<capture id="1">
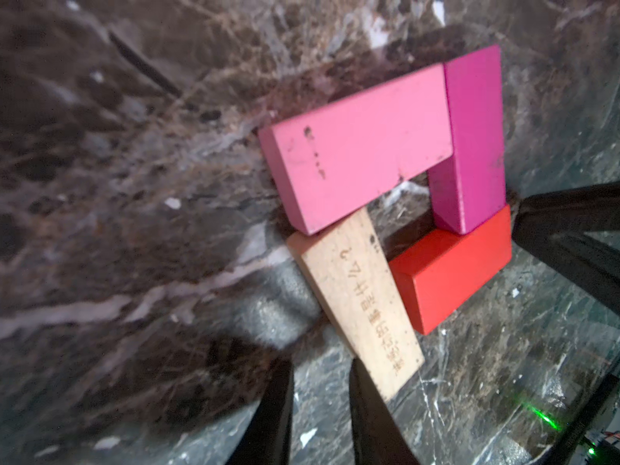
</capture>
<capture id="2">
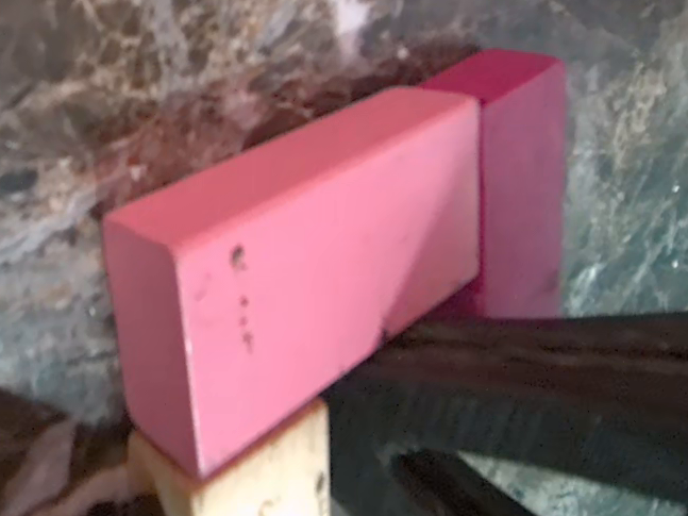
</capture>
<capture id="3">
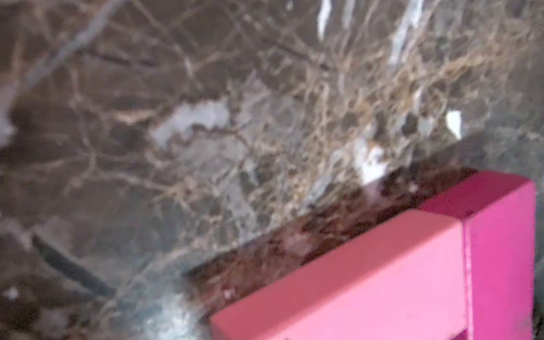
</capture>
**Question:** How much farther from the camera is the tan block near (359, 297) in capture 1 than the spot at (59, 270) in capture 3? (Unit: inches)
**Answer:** 0.8 in.

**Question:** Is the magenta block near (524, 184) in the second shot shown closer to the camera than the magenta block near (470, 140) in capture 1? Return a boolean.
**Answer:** False

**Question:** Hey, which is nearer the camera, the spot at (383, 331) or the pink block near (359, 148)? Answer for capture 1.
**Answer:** The pink block near (359, 148).

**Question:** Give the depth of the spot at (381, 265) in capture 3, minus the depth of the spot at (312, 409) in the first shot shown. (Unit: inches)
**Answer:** -0.8 in.

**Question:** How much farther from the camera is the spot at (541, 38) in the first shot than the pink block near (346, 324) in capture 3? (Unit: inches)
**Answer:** 1.5 in.

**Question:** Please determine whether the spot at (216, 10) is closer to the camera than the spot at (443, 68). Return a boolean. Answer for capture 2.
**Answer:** True

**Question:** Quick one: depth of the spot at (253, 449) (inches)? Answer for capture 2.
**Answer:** 3.8 in.

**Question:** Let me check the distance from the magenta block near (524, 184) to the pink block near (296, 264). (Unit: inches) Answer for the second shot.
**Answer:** 2.3 in.

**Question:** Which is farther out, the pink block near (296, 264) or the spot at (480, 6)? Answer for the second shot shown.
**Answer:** The spot at (480, 6).

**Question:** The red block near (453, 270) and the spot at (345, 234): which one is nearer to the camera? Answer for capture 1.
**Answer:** The spot at (345, 234).

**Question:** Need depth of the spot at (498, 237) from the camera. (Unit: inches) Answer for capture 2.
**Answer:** 5.2 in.

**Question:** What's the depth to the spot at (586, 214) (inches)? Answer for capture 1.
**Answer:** 4.0 in.

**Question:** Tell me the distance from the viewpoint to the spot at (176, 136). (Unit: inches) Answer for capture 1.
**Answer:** 2.6 in.

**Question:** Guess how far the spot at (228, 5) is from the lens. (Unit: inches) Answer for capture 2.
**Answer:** 3.6 in.

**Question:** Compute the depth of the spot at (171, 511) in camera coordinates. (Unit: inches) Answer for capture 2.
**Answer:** 3.7 in.

